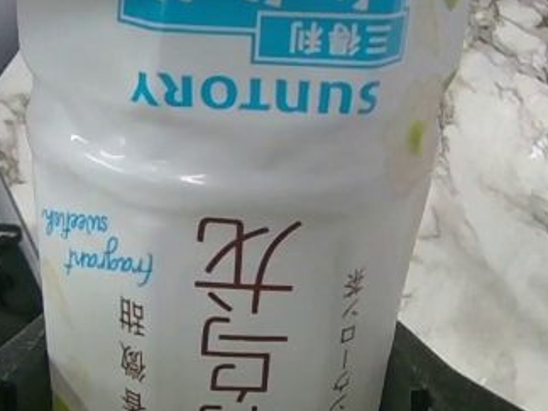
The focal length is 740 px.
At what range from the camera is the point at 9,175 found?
2.055 ft

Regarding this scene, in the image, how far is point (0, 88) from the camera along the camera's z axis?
65.9 cm

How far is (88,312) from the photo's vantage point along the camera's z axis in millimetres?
99

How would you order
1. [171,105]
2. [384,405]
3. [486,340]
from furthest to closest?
[486,340]
[384,405]
[171,105]

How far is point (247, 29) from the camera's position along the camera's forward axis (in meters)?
0.080

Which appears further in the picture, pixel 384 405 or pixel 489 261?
pixel 489 261

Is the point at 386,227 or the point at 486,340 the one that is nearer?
the point at 386,227

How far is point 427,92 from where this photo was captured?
91mm

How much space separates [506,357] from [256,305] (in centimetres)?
30.0

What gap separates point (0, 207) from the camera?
620 mm

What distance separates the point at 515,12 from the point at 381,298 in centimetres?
34.0

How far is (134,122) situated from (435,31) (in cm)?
3.7

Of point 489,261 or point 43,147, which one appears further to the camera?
point 489,261

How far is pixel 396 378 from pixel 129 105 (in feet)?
0.183

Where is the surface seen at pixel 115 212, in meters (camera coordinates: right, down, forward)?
(-0.020, 0.001, 0.090)

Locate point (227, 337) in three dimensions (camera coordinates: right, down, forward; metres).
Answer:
(-0.006, 0.017, 0.096)

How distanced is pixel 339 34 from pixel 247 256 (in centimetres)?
2.9

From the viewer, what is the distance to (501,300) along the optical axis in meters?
0.371

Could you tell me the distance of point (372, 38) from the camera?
0.082 metres

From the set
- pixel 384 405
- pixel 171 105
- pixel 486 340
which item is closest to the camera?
pixel 171 105

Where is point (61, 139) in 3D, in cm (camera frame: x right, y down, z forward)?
(-2.7, -0.8, 9.2)

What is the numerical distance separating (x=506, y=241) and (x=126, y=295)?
1.028 ft

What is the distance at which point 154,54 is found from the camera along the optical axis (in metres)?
0.081
